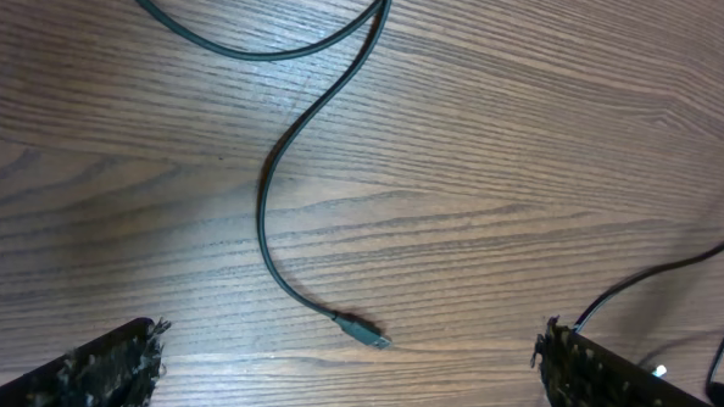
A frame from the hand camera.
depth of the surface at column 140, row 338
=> 8.6cm
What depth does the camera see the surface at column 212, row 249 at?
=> 22.5cm
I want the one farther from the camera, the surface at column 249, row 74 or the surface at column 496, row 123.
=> the surface at column 496, row 123
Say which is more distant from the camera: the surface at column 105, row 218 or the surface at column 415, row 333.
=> the surface at column 415, row 333
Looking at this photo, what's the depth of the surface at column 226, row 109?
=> 20.5cm
